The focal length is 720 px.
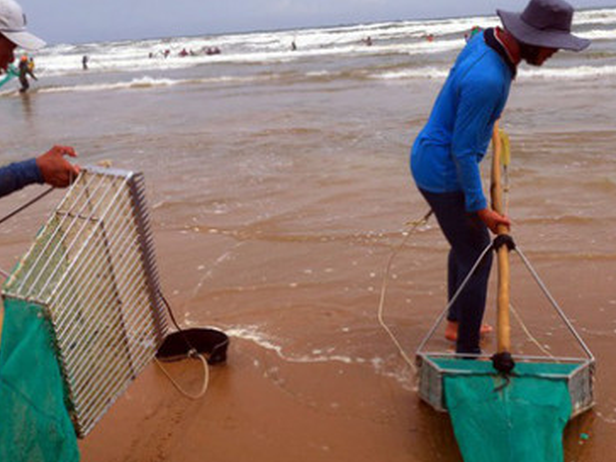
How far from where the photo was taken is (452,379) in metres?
3.04

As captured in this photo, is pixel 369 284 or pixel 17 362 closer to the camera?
pixel 17 362

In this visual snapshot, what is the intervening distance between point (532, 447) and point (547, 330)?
1.84m

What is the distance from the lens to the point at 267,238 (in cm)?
631

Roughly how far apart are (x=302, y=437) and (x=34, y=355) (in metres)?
1.45

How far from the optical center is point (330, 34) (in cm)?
6738

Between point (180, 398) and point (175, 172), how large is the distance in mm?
6199

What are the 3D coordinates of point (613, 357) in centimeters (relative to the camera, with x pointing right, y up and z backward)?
(165, -68, -398)

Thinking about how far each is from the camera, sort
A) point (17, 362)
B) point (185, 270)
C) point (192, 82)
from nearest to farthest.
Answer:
point (17, 362) → point (185, 270) → point (192, 82)

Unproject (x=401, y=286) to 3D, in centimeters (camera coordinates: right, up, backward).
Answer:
(66, -39, -515)

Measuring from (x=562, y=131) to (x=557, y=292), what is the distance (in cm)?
653

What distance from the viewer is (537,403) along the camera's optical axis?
9.21 ft

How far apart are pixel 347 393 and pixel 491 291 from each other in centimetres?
173

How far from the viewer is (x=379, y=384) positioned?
379 centimetres

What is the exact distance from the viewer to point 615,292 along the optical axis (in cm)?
484

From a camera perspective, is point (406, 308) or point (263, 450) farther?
point (406, 308)

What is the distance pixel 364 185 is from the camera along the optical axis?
8105mm

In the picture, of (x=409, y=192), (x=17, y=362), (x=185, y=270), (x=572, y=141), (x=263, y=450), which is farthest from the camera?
(x=572, y=141)

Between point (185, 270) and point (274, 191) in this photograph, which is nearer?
point (185, 270)

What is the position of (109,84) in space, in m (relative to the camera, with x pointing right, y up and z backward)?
(-7.99, 5.90, -28.54)

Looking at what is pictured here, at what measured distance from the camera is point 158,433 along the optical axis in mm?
3318

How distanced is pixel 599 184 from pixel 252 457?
5734mm

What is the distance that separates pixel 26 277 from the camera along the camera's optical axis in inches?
91.1
